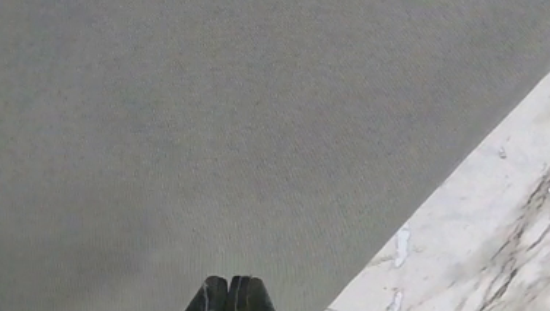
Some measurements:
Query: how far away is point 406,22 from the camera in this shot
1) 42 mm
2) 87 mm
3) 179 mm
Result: 3)
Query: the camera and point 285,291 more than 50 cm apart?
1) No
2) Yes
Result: 1)
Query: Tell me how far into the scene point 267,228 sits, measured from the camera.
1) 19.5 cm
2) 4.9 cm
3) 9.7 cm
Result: 1)
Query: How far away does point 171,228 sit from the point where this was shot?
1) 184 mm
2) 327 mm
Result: 1)
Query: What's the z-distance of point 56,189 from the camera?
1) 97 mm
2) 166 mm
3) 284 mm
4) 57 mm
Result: 2)
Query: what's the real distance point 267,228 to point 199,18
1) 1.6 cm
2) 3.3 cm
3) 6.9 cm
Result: 3)
